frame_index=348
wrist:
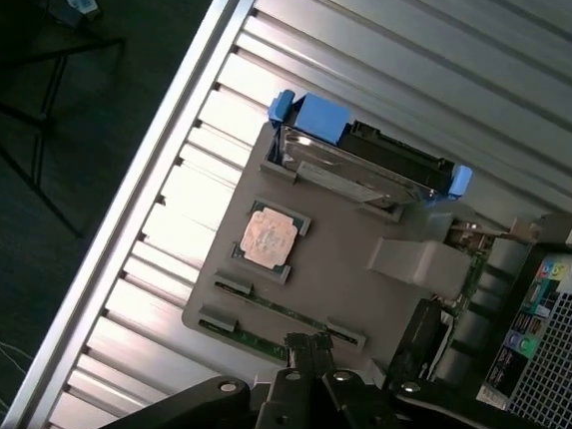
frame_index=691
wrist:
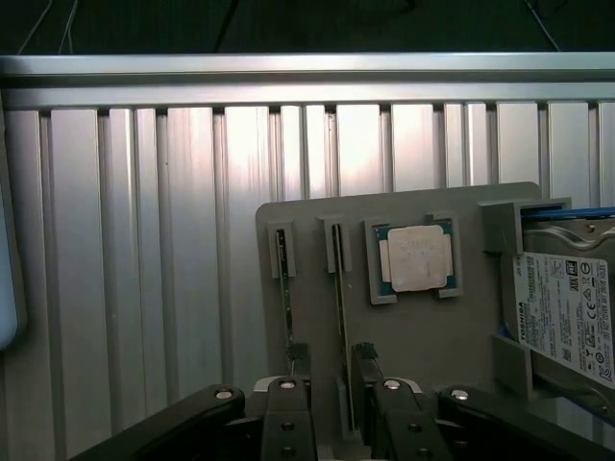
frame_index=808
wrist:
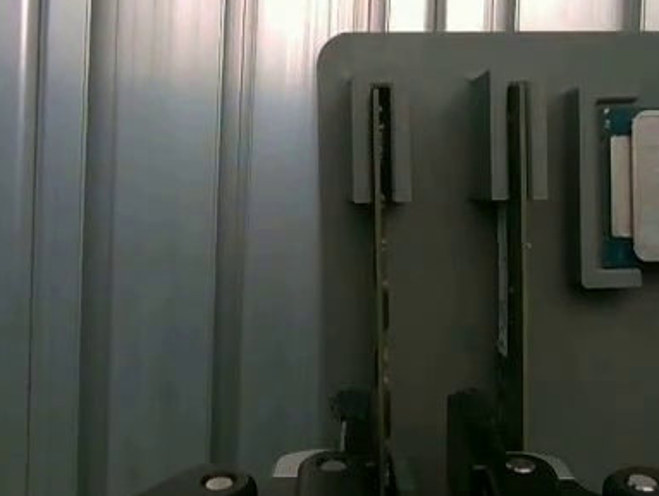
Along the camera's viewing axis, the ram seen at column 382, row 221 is 183 mm out.
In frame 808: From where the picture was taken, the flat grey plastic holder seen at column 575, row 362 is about 200 mm away.
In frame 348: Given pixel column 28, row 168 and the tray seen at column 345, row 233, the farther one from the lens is pixel column 28, row 168.
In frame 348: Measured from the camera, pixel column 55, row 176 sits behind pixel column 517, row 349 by 831 mm.
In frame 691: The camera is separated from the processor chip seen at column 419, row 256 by 253 mm.
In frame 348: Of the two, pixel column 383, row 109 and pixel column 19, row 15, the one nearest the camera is pixel column 383, row 109.
